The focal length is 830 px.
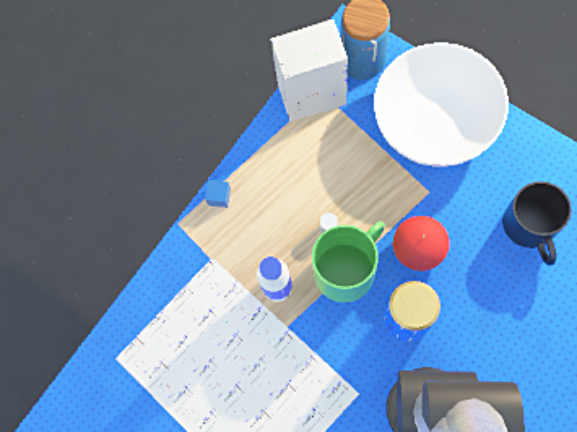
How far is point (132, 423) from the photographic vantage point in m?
1.195

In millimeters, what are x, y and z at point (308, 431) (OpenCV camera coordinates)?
(28, 308, 1179)

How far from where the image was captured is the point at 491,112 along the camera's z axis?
125.9 cm

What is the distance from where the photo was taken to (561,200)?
119.4 centimetres

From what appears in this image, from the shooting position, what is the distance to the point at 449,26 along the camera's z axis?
2286mm

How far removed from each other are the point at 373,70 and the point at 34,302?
1.252 meters

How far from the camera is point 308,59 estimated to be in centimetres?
115.9

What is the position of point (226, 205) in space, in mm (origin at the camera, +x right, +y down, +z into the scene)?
(-95, -16, 1264)

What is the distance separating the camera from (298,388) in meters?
1.196

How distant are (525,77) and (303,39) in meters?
1.231

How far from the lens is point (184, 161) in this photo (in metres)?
2.224

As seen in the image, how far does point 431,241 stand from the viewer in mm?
1171

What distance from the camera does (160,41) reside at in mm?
2327

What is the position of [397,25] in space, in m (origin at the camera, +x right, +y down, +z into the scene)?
(0.297, -0.523, 2.297)
